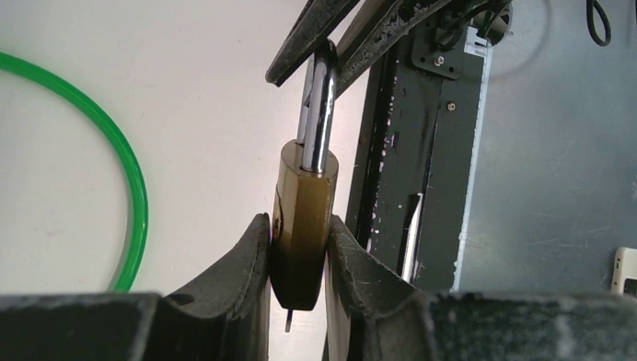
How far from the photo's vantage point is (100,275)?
1.049ft

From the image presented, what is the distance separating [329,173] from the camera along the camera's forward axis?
0.360 ft

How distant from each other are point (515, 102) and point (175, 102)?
0.40 metres

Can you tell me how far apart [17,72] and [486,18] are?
1.561ft

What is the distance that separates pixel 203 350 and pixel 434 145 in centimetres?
42.4

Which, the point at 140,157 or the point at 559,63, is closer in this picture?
the point at 140,157

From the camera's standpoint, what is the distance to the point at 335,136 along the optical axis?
40.2 centimetres

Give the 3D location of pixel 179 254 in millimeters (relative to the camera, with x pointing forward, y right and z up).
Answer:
(344, -123, -65)

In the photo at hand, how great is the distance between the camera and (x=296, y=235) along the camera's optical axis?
0.11 meters

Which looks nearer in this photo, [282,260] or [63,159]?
[282,260]

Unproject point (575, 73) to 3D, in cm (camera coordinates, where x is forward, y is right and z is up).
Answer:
(54.0, 34.6, 14.5)

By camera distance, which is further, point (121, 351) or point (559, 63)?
point (559, 63)

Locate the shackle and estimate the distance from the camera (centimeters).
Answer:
(323, 104), 10.6 centimeters

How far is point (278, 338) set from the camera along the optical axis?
38.3 centimetres

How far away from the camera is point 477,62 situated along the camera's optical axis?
467mm

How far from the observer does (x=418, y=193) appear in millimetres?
440

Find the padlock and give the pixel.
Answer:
(302, 227)

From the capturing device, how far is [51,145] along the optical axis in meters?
0.30

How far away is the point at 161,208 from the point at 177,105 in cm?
9.1
